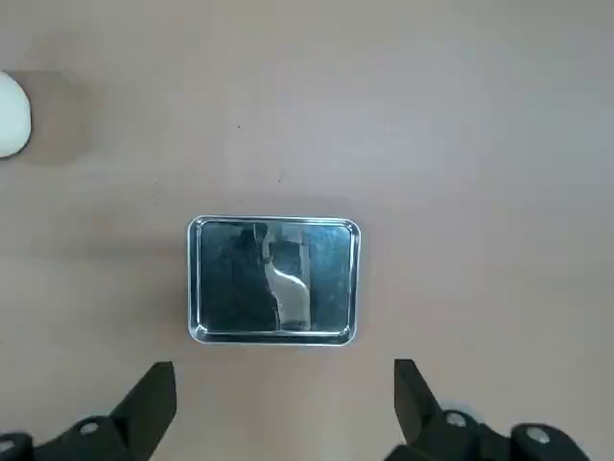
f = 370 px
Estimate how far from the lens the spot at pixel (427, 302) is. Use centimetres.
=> 60.4 centimeters
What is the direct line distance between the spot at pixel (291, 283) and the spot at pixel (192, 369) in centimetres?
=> 21.8 centimeters
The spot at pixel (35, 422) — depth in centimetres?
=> 61.0 centimeters
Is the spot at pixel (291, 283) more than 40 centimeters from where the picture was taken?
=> yep
